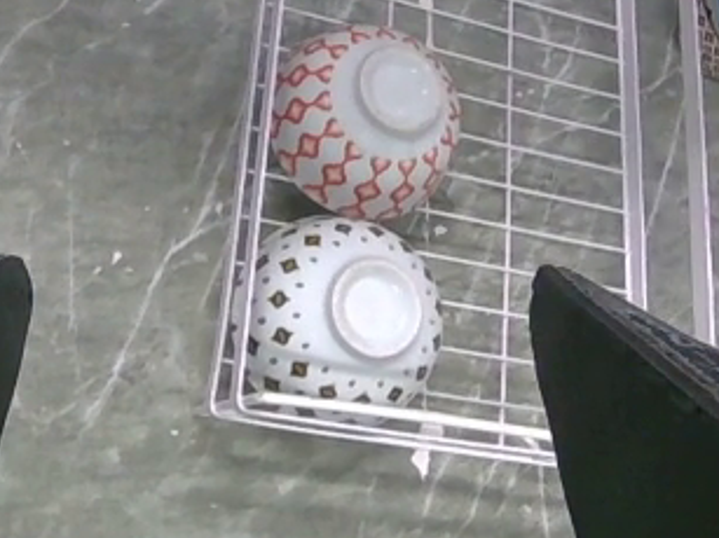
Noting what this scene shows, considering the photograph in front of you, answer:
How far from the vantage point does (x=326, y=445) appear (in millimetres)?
539

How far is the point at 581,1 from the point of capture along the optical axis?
0.68 m

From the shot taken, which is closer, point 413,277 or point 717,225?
point 413,277

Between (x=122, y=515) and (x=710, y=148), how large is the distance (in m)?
0.49

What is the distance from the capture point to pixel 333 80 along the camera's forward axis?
48.2 cm

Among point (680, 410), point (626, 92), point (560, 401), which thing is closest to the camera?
point (680, 410)

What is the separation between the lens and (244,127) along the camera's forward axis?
0.54 m

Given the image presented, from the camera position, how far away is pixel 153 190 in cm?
52.5

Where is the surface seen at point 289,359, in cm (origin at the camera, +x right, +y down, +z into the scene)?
(-3.5, 4.3, 45.6)

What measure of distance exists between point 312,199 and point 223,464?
0.16 meters

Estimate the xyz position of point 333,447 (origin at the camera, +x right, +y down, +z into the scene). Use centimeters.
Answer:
(-1.6, 10.1, 54.0)

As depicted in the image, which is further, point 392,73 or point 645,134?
point 645,134

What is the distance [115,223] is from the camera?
513 mm

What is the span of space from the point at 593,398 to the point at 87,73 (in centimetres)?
46.2

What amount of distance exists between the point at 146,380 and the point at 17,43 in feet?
0.68

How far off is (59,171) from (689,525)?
465 mm

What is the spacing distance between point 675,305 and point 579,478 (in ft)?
1.83

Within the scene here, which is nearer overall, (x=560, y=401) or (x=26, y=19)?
(x=560, y=401)

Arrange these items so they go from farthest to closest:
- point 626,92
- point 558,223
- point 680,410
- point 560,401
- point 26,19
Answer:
point 626,92 > point 558,223 > point 26,19 > point 560,401 > point 680,410

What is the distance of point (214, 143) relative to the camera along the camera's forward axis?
545 mm

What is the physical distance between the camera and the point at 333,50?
489 mm

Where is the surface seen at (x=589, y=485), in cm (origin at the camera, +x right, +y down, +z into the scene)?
(2.9, 2.7, 12.4)

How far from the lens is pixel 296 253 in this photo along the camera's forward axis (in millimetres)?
466
